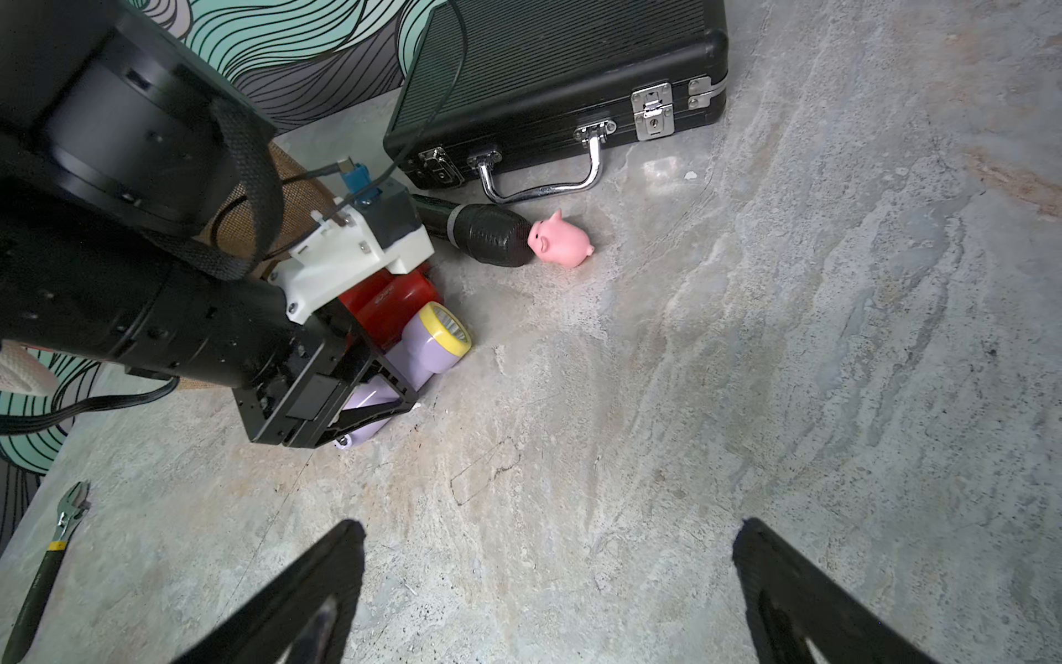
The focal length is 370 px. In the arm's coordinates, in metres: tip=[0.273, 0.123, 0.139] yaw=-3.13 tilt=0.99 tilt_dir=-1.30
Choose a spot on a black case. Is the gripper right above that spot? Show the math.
Black case: at (562, 61)
Where the gripper would land: (631, 538)
Error right in the picture ≈ -0.011 m
Error up in the picture ≈ 0.316 m
Picture right, in the arm's axes = (cos(yaw), sin(yaw)) = (cos(-3.13), sin(-3.13)) = (-1.000, -0.012)
Picture up, in the arm's axes = (-sin(yaw), cos(yaw)) = (0.012, -1.000)
Move = error right × picture right + error up × picture up = -0.011 × (-1.000, -0.012) + 0.316 × (0.012, -1.000) = (0.015, -0.316) m
New position = tip + move = (0.273, 0.123) + (0.015, -0.316) = (0.288, -0.193) m
Distance to move = √(0.015² + (-0.316)²) = 0.316 m
Lined up (within 0.02 m)? 0.316 ≥ 0.02, so no
